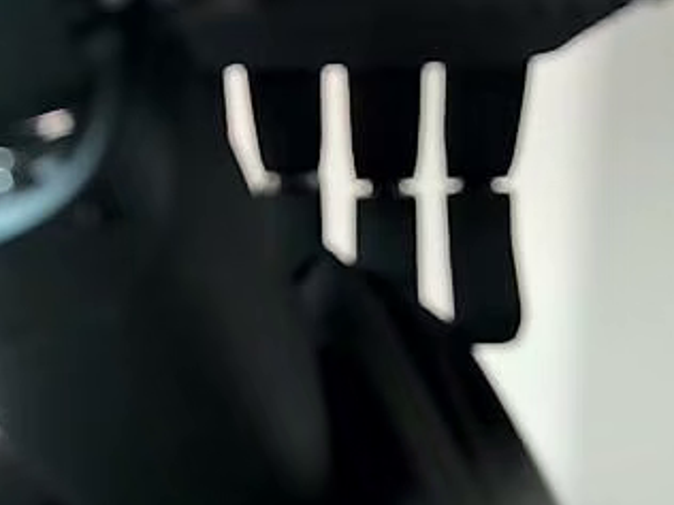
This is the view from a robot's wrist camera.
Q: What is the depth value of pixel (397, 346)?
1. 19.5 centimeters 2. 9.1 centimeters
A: 2
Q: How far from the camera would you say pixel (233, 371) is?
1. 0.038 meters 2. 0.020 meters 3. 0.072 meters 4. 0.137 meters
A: 3
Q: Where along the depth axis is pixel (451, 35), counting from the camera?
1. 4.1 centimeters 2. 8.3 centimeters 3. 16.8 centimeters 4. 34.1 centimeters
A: 2
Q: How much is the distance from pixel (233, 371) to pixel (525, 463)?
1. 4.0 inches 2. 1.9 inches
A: 2
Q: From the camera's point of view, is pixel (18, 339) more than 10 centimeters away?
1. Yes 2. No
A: 2
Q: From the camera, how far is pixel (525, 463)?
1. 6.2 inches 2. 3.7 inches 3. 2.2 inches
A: 2
